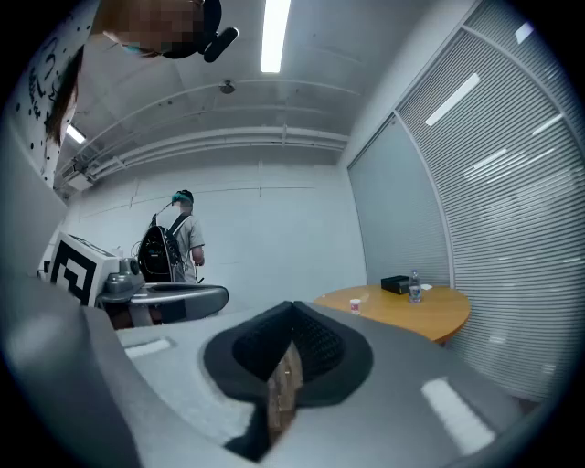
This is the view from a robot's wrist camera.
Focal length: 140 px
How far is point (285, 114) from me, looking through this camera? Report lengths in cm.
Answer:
193.0
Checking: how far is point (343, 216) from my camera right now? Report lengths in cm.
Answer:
210.8
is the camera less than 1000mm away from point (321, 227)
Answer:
No
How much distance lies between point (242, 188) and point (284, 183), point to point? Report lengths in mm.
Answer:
665
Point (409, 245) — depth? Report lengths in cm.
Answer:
106.7
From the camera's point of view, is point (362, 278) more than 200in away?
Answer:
No
